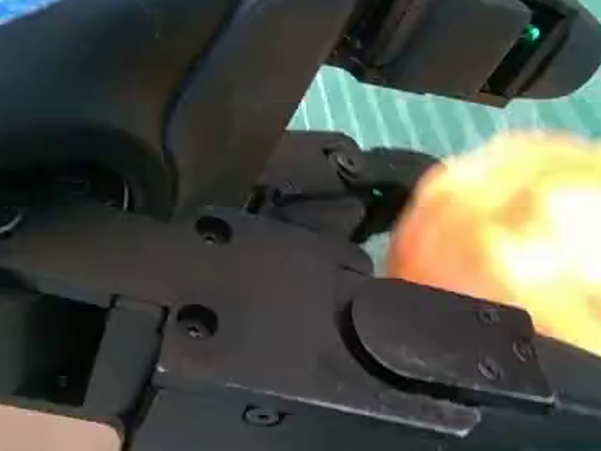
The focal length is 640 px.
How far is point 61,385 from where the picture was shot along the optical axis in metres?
0.072

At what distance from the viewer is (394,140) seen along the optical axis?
23.0cm

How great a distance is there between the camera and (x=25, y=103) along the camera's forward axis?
0.057m

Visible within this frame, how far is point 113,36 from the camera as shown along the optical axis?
59mm

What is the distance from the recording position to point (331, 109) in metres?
0.260
